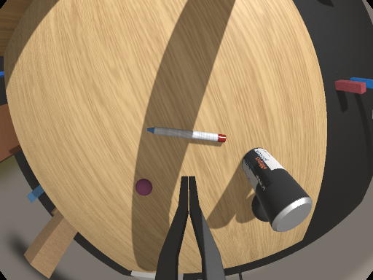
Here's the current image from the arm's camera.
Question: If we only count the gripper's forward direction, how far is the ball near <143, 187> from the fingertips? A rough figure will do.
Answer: Around 5 cm

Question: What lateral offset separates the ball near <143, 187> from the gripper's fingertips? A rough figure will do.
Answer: Left: 7 cm

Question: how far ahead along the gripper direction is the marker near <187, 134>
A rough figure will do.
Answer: Around 9 cm

